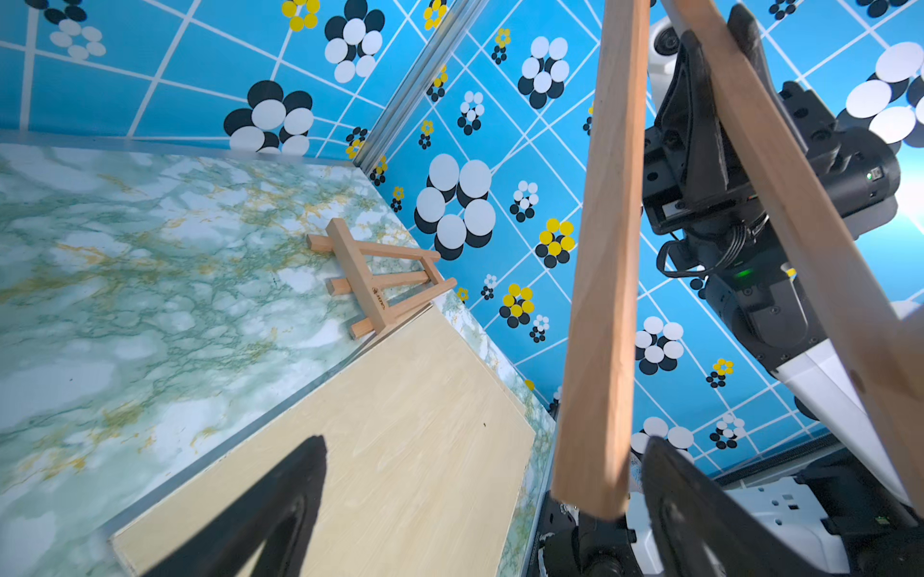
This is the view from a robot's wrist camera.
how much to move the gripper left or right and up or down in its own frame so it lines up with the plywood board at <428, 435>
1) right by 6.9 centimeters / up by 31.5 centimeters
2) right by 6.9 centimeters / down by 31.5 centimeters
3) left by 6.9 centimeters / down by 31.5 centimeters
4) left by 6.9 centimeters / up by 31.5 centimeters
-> 3)
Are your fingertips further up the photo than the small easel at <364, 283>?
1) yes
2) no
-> 2)
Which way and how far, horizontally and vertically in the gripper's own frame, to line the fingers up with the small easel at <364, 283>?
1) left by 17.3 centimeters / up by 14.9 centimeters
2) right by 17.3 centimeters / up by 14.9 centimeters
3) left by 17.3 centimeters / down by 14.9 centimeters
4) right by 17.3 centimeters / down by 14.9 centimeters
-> 3)
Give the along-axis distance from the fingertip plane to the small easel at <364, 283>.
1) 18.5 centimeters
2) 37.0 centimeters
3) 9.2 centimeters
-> 2)
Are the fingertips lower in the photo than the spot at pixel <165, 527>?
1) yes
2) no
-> 2)
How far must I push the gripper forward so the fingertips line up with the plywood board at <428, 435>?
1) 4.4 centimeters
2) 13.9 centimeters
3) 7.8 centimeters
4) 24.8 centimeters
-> 4)
